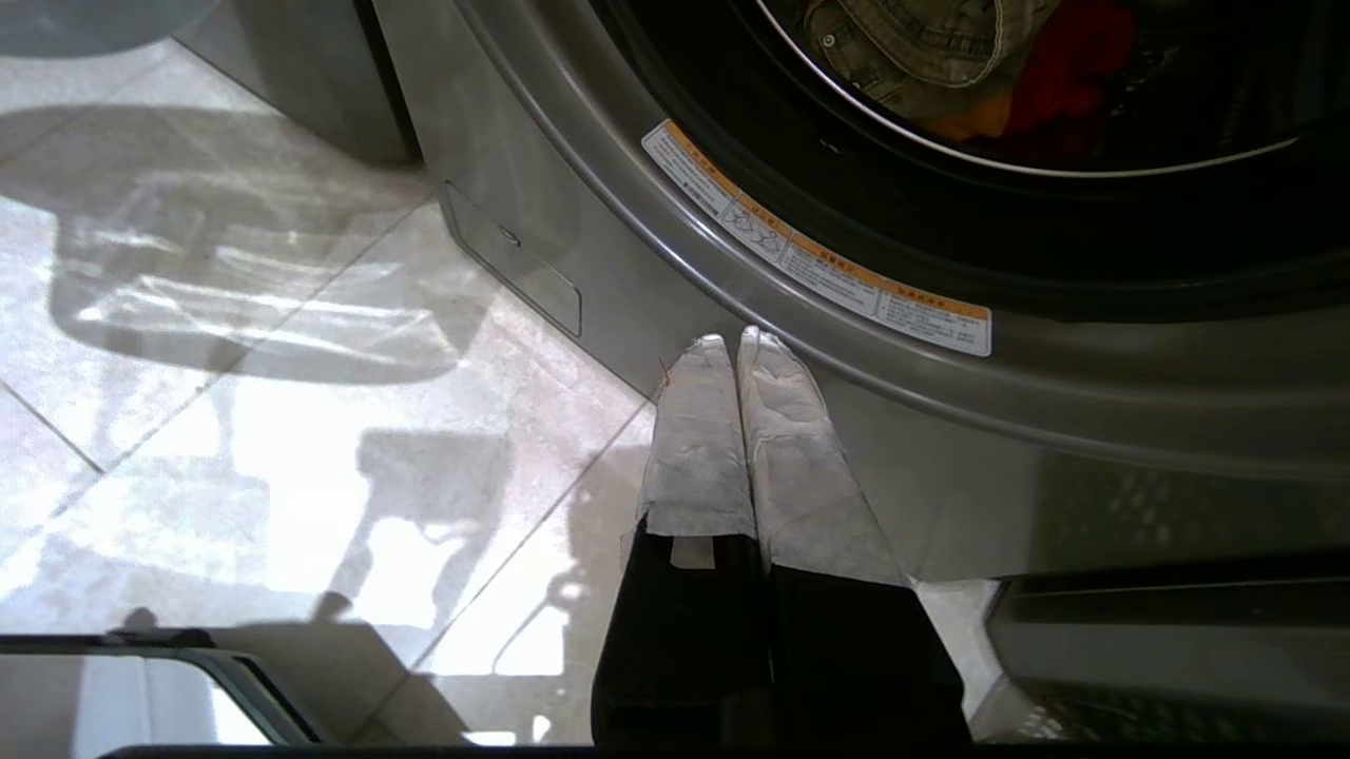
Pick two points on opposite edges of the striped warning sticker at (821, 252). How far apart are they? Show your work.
Actual size ≈ 24.4 cm
Edges: (644, 147), (990, 353)
Size in the image = √((990 - 644)² + (353 - 147)²) = 403 px
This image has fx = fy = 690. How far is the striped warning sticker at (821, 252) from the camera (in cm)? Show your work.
Depth = focal length · actual size / size in the image = 690 · 24.4 / 403 = 41.8 cm
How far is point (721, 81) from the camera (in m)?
0.390
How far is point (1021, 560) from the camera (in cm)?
52.7
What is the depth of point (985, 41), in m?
0.362
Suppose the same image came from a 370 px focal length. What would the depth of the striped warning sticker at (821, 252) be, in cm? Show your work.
Depth = focal length · actual size / size in the image = 370 · 24.4 / 403 = 22.4 cm
